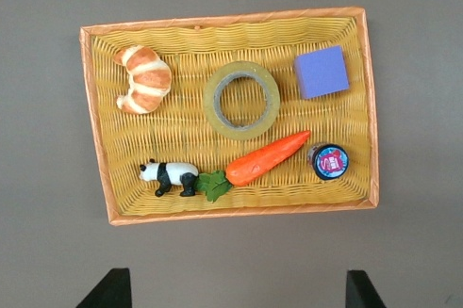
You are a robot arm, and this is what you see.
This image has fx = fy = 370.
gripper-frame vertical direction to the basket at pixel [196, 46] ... Up
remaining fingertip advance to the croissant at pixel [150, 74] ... 36.3 cm
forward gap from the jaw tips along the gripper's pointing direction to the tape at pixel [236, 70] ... 36.4 cm
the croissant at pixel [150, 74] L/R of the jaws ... Left
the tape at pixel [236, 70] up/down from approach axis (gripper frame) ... Up 14.9 cm
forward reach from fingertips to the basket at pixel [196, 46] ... 39.8 cm
